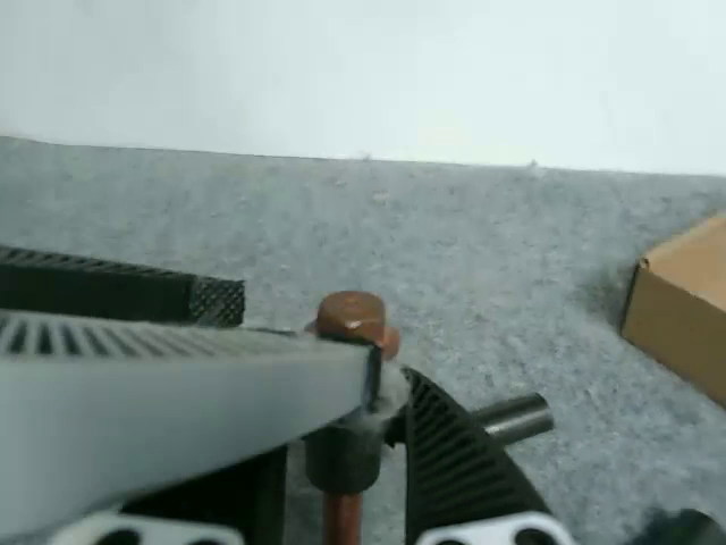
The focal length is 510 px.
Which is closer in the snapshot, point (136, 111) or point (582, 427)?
point (582, 427)

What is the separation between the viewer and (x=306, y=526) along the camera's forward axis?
209 mm

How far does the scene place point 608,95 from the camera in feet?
1.289

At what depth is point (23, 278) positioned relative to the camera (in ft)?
0.335

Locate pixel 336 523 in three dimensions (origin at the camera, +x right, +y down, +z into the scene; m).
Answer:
(-0.009, 0.058, 0.120)

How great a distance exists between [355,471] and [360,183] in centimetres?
36.2

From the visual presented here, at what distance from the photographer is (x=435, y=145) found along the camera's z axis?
0.462 meters

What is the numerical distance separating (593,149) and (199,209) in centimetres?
33.6

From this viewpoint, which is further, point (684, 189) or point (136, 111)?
point (136, 111)

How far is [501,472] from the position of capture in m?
0.088

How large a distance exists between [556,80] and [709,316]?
0.803 ft

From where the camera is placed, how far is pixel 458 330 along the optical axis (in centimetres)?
28.8

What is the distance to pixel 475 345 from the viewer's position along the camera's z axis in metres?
0.277

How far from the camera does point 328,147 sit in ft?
1.635

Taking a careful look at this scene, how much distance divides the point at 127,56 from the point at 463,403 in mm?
486

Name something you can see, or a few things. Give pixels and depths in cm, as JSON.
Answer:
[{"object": "dark sleeve", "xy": [340, 453], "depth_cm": 10.8}]

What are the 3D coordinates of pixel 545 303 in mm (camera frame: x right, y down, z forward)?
(99, 18, 300)
